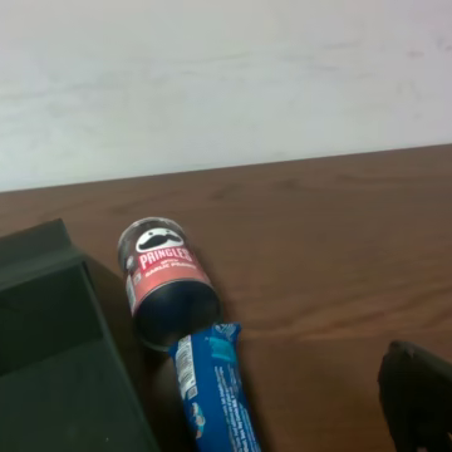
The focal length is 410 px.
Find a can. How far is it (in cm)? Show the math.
Location: (173, 299)
Edges: (128, 297), (198, 262)
Size in pixels = √((198 - 128)² + (297 - 262)²) = 78 px
Physical size ≈ 5.9 cm
Distance from the camera = focal length · physical size / size in pixels = 410 · 5.9 / 78 = 31.0 cm
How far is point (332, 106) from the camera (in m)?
0.552
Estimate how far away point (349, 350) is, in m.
0.297
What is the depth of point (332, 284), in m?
0.360
